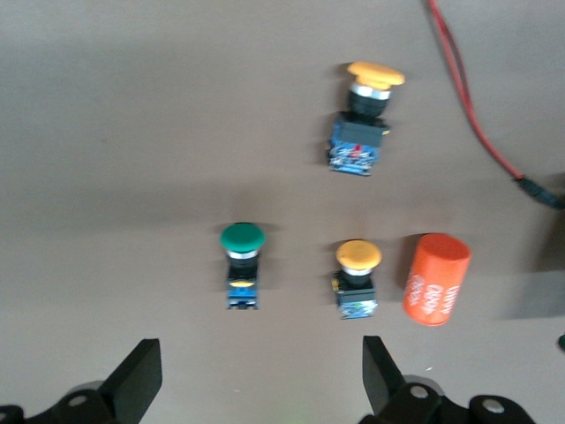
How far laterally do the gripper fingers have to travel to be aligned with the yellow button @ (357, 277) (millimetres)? 77 to the right
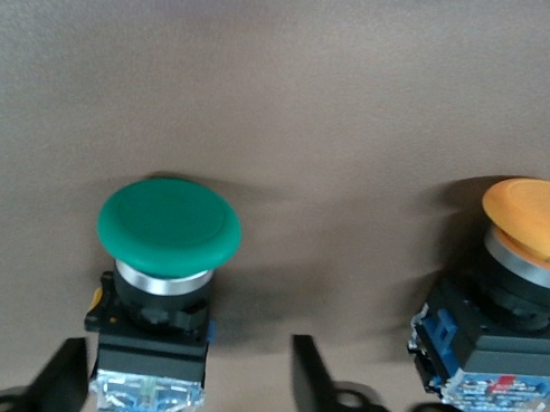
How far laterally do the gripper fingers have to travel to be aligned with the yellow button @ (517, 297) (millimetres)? 96 to the right
